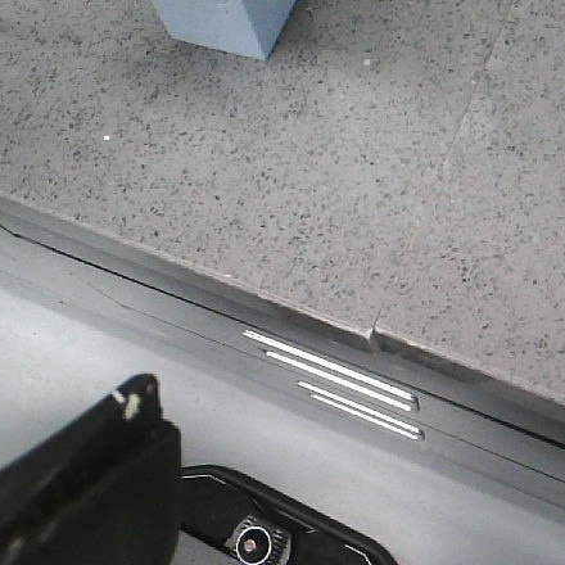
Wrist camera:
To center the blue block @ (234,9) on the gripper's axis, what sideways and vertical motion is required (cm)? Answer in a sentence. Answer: Aligning the claw with the blue block @ (234,9) in the gripper's own frame takes 7.1 cm to the left and 6.8 cm up.
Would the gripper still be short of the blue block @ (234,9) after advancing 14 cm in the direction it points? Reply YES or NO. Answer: YES.
